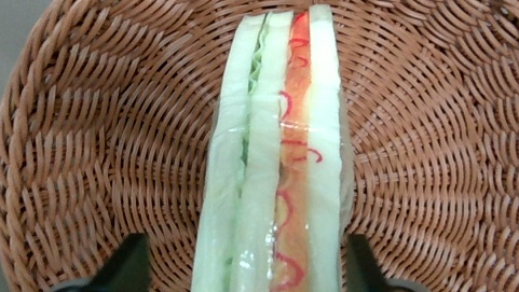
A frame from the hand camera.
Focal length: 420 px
Q: Sideways adjustment for the basket at <451, 98>?
A: 4.2 inches to the right
Q: In the approach direction, what's the distance between the fingertips and the basket at <451, 98>?
A: 3.0 inches
